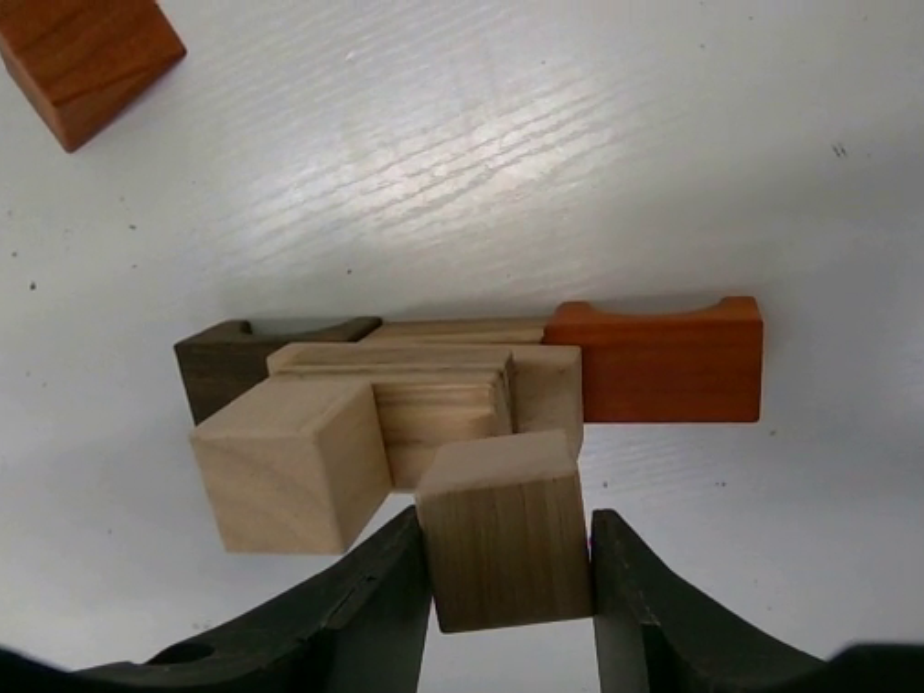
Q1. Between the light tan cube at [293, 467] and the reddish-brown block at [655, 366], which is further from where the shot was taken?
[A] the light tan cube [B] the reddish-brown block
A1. [B] the reddish-brown block

